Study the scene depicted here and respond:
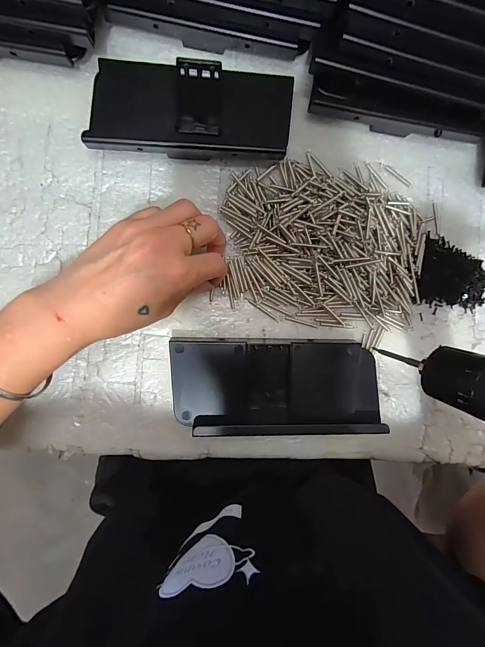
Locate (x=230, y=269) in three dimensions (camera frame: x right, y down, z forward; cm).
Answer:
(-1.1, -4.9, 28.8)

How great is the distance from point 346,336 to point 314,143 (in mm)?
186

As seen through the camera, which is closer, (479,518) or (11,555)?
(479,518)

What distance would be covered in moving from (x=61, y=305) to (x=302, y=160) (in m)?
0.244

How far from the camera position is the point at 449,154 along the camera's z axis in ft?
1.060

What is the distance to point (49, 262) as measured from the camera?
0.274m

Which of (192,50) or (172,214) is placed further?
(192,50)

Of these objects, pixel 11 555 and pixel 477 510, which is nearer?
pixel 477 510

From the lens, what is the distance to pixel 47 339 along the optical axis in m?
0.192

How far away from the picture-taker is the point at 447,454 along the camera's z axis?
310mm

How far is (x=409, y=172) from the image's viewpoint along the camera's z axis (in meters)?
0.315

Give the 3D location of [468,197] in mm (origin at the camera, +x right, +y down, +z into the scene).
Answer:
(226, -126, 318)

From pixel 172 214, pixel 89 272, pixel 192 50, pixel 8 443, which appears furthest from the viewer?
pixel 192 50

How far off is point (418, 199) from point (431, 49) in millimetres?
115

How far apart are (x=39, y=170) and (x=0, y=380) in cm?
19.1

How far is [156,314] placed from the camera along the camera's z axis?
0.740ft

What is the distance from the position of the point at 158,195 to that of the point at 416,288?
0.840 ft

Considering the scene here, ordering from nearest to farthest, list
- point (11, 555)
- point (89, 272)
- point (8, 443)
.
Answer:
1. point (89, 272)
2. point (8, 443)
3. point (11, 555)

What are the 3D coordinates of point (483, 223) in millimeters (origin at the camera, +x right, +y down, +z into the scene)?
(243, -101, 321)

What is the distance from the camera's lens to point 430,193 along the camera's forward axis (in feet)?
1.034

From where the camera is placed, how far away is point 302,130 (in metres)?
0.302

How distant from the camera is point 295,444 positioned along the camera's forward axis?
11.50 inches

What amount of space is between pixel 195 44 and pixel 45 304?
0.902ft
